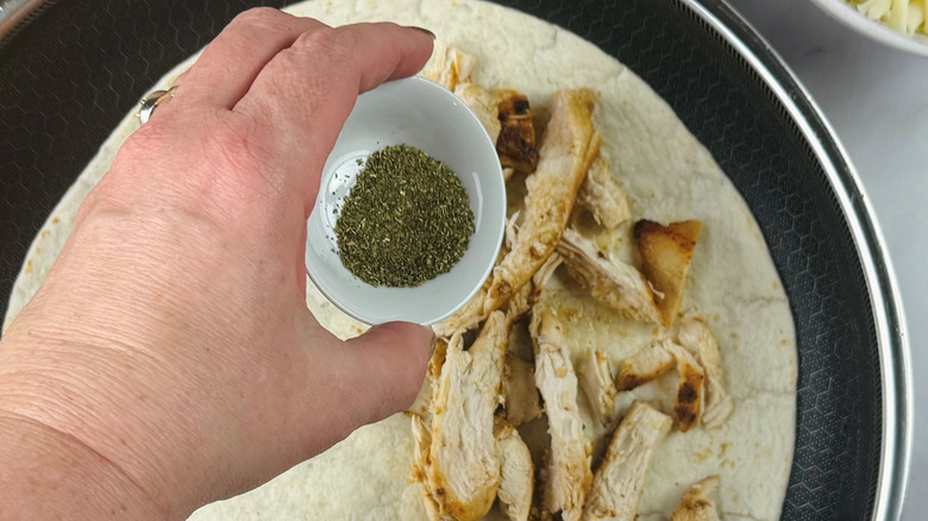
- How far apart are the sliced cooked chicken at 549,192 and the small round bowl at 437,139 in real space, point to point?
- ~35 millimeters.
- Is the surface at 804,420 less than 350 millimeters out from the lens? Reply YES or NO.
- YES.
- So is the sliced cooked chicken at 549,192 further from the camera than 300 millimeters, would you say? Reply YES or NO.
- NO.
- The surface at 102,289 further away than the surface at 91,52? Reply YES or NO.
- NO.
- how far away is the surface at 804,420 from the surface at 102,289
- ~196 millimeters.
